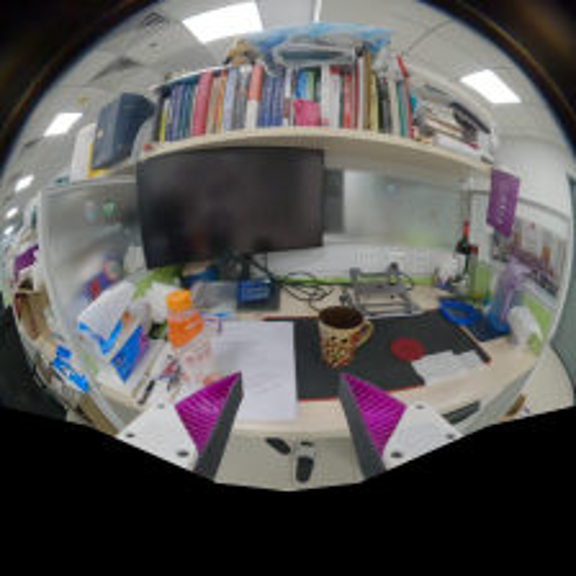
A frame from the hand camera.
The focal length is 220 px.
Has the dark monitor located at (235, 204) got more than 84 cm of space between it and the camera? no
Of the brown mug located at (343, 333) and point (255, 317), which has the smaller depth? The brown mug located at (343, 333) is nearer the lens.
For this image, determine the depth of point (384, 343). About 53.0 cm.
Tell me the distance from the camera to the cluttered desk located at (312, 410). The cluttered desk located at (312, 410) sits about 37.3 cm away.
Let me know the depth of point (155, 137). I'd say 50.8 cm.
camera to point (281, 150) distance pls 60.2 cm from the camera.
